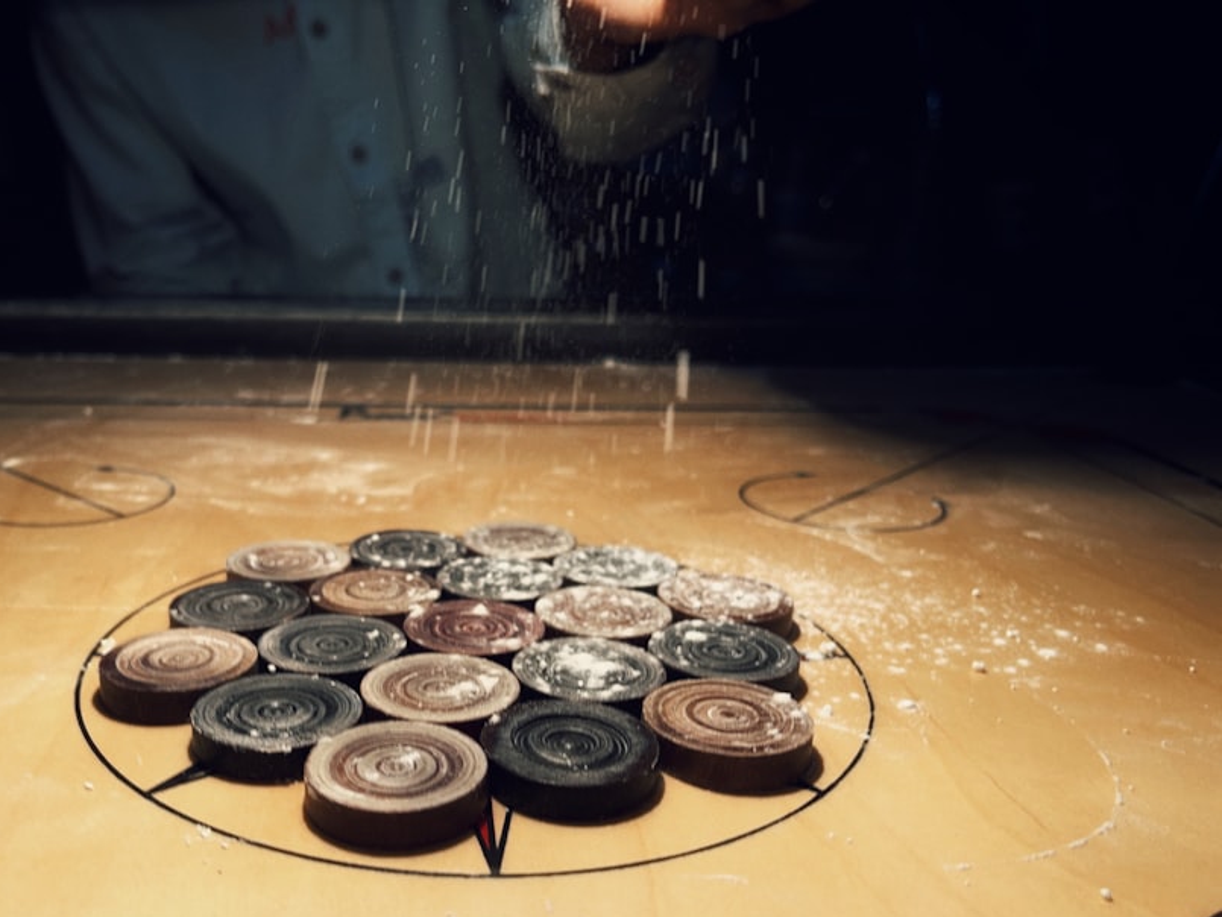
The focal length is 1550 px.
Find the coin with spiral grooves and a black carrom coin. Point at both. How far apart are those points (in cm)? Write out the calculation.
Coin with spiral grooves: at (395, 785), depth ≈ 26.7 cm
Black carrom coin: at (571, 761), depth ≈ 27.7 cm
Gap in the image plane ≈ 3.1 cm
Depth gap = 27.7 − 26.7 = 1.0 cm
Distance = √(gap in the image plane² + depth gap²) = √(3.1² + 1.0²) = 3.3 cm
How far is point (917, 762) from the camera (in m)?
0.29
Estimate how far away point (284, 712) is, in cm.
29.2
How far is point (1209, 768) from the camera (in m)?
0.29
